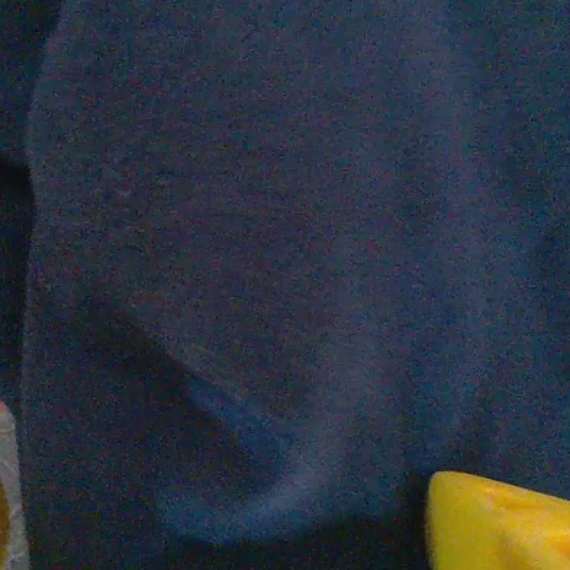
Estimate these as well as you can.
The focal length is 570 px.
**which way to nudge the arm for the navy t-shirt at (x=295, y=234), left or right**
right

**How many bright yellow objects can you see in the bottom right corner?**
There is one bright yellow object in the bottom right corner.

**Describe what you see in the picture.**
A dim, grainy close-up shows dark blue fabric with soft folds filling most of the view, with part of a smooth yellow object in the bottom right corner and a sliver of a pale patterned surface at the lower left edge.

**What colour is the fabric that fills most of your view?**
The fabric is dark blue.

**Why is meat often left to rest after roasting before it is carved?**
Resting helps the meat hold on to its juices, so less runs out when it is carved.

